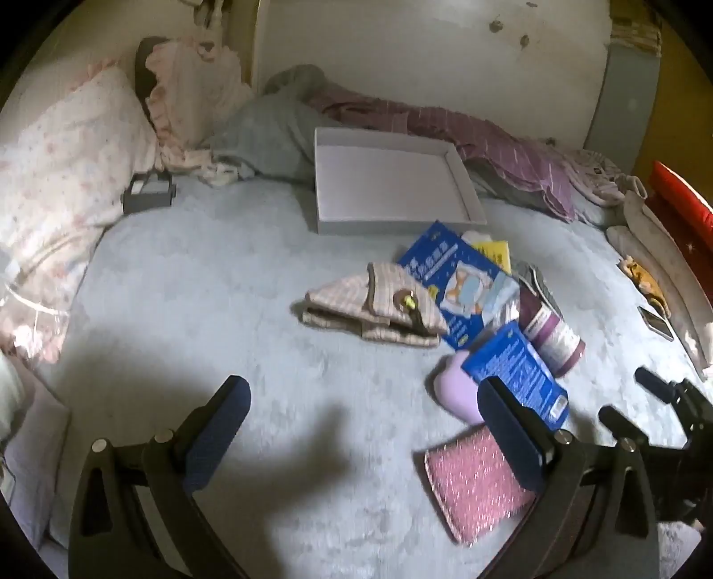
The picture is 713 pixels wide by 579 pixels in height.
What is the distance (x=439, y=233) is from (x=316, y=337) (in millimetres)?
183

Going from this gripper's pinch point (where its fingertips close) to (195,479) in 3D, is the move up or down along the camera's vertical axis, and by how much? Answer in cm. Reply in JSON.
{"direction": "down", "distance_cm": 1.9}

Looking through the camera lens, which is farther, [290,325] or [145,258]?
[145,258]

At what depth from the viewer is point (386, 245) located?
1.203ft

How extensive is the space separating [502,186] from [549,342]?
0.449 metres

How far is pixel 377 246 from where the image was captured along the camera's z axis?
1.189ft

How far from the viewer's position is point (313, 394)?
20.9 centimetres

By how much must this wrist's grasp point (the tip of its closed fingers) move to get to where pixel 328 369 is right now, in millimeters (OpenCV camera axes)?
(-29, 26, 97)

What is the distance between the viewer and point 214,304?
0.254m

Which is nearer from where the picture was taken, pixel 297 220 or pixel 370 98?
pixel 297 220

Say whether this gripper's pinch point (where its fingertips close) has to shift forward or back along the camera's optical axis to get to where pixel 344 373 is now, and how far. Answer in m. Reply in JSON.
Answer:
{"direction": "forward", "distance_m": 0.097}

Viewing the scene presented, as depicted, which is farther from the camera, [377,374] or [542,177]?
[542,177]

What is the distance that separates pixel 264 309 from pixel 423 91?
1.284m

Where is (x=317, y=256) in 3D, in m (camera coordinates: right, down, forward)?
(-0.055, -0.051, 0.330)

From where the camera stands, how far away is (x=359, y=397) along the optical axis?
213mm

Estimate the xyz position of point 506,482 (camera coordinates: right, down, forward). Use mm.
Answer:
(108, 137, 149)

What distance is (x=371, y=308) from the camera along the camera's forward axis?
0.234m

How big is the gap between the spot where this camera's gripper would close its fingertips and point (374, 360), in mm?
112

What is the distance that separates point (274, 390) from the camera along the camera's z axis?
8.06 inches

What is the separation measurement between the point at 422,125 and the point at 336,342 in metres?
0.512

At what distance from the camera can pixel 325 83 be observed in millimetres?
708

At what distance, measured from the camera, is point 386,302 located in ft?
0.783

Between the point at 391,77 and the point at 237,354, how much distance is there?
1.305 m

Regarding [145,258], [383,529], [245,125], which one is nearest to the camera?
[383,529]

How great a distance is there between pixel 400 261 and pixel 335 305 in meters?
0.119

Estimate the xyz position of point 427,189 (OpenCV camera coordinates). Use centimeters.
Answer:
(11.4, -19.1, 44.1)

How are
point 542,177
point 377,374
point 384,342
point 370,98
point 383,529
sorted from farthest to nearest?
point 370,98 > point 542,177 > point 384,342 > point 377,374 > point 383,529
